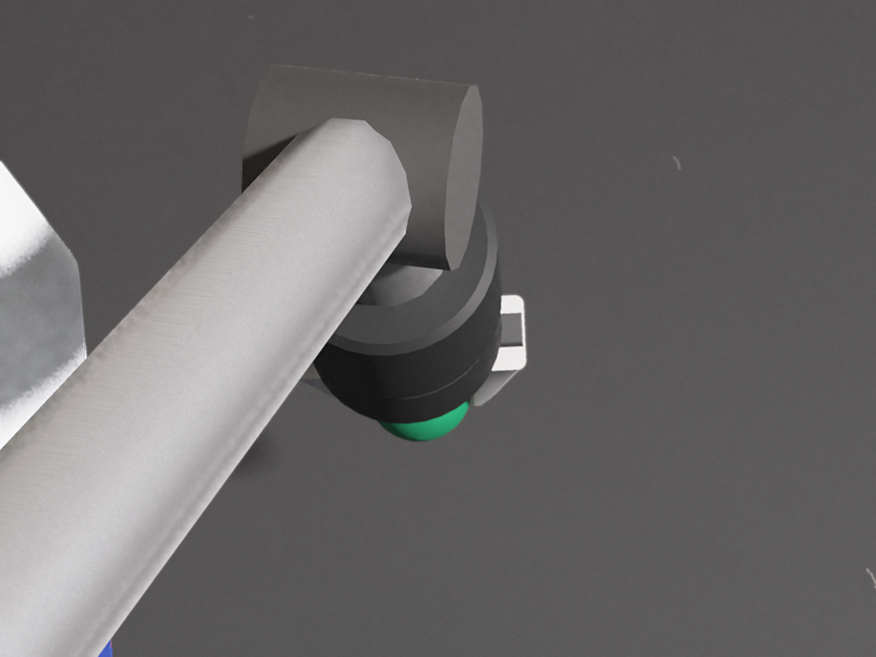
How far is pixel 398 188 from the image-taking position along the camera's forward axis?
0.63m

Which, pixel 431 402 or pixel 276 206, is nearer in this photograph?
pixel 276 206

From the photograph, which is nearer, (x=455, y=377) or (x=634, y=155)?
(x=455, y=377)

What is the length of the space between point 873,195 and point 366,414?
1.671 ft

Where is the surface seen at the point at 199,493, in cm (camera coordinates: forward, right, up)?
(48.6, -5.2, -3.6)

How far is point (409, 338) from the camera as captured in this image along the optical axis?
0.72m

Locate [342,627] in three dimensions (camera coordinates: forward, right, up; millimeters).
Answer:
(913, -39, -122)

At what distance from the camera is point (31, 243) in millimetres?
672

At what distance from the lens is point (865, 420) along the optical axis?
104.5cm

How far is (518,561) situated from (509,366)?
0.15 metres

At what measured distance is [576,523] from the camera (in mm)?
974

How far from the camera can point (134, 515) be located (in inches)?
17.91

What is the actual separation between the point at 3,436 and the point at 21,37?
76.1 cm

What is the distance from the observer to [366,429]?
3.392ft

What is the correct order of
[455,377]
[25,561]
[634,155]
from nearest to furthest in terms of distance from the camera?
1. [25,561]
2. [455,377]
3. [634,155]

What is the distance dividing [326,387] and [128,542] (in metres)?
0.41

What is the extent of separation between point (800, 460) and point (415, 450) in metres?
0.18

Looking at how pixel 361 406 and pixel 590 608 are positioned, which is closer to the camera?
pixel 361 406

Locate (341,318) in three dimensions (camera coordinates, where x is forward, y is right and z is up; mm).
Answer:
(587, -25, 3)

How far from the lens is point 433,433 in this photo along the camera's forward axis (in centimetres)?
88.9

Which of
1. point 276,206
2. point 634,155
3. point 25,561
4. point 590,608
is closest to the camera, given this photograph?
point 25,561

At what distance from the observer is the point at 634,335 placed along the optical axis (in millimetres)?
1106

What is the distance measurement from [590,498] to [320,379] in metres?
0.20
